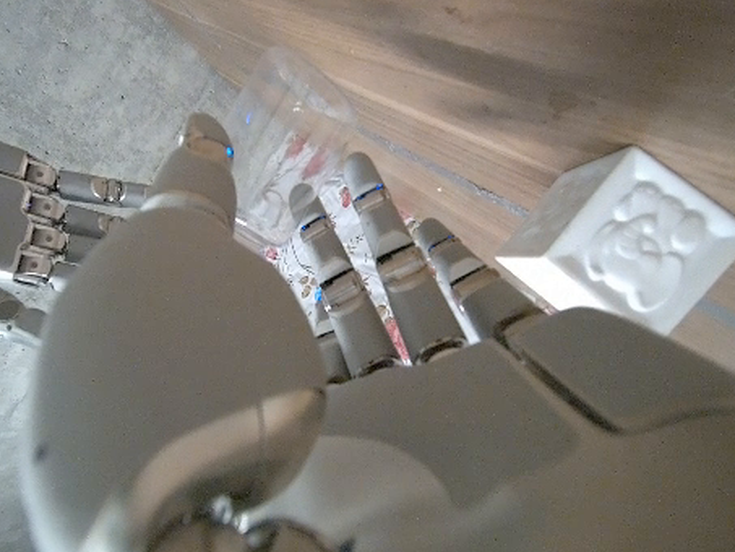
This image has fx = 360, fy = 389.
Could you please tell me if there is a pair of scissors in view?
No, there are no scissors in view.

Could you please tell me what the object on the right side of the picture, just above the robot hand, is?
A white cube with a raised design

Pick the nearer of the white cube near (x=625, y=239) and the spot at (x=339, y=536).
the spot at (x=339, y=536)

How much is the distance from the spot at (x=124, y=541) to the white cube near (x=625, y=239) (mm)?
roughly 181 mm

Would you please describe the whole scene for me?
A metallic grey robot hand fills much of the foreground, with its fingers reaching over a surface with wood grain. Several objects lie around the fingers, including something clear and plastic and something with a printed pattern. Part of another robot hand shows at the left edge, against a grey, concrete-like surface.

